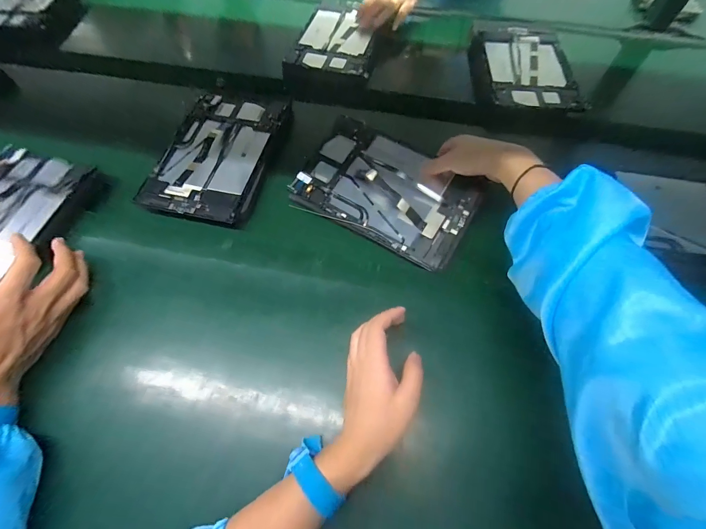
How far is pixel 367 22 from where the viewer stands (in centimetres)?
64.1

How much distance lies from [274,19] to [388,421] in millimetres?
1562

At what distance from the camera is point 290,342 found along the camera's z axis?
0.385 meters

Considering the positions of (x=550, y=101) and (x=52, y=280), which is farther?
(x=550, y=101)

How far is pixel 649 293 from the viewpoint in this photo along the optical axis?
22.4 centimetres

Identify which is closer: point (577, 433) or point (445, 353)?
point (577, 433)

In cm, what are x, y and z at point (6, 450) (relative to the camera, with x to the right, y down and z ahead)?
(-31.4, 16.9, 29.9)

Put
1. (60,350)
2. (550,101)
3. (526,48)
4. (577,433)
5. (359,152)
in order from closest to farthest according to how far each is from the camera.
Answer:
1. (577,433)
2. (60,350)
3. (359,152)
4. (550,101)
5. (526,48)

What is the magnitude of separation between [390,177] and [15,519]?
1.700 feet

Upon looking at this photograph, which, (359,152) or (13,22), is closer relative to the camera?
(359,152)

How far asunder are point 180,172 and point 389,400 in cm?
43.1

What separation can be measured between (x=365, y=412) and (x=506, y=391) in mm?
146

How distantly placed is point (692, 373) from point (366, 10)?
0.732 meters

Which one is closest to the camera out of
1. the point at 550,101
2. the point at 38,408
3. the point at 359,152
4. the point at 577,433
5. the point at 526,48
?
the point at 577,433

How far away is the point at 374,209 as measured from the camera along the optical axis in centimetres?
45.9

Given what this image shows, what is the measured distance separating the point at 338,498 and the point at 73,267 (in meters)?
0.386

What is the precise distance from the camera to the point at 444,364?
383mm

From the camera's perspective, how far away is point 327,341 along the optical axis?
0.387 meters

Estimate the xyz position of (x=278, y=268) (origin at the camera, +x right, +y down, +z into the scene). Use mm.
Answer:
(-95, 5, 422)

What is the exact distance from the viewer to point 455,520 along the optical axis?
0.325 metres

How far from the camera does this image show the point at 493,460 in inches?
12.62

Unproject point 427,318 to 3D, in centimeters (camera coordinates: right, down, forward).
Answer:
(9.0, 6.5, 39.8)

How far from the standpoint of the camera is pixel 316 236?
44.3 centimetres
